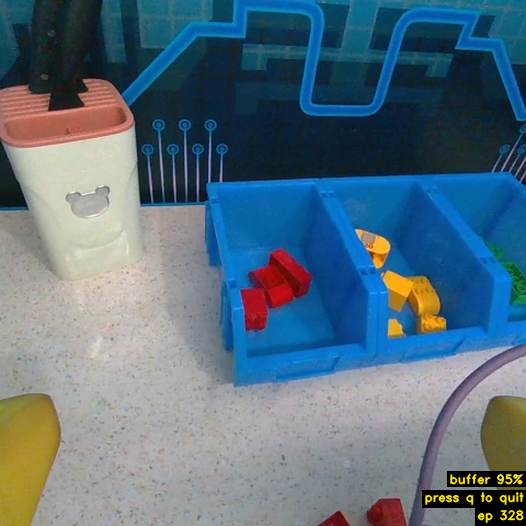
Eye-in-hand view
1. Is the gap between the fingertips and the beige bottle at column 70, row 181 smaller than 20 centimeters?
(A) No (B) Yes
A
